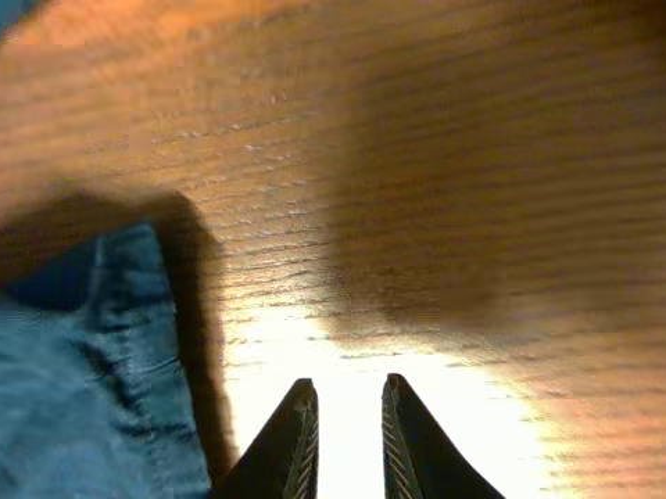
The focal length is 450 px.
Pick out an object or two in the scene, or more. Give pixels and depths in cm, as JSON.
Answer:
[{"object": "hem", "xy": [115, 345], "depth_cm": 12.1}]

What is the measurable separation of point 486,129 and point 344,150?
0.109 feet

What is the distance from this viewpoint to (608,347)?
0.105 meters

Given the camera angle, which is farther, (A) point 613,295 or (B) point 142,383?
(B) point 142,383

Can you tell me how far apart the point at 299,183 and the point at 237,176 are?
16 mm

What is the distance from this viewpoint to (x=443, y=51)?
10.1cm

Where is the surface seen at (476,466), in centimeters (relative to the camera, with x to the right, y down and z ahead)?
(3.7, 5.7, 11.6)

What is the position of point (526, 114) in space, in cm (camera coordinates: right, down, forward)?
(4.4, -3.1, 10.0)

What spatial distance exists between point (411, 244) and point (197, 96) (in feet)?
0.214

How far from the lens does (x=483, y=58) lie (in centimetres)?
10.0

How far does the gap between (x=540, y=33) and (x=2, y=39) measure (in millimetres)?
137

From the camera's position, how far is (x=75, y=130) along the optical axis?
0.122m

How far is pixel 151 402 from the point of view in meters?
0.124

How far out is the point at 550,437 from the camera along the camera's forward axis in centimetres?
11.1

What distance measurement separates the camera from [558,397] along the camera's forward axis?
10.9 cm

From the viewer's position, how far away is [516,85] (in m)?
0.099

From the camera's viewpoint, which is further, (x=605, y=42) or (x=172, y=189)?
(x=172, y=189)
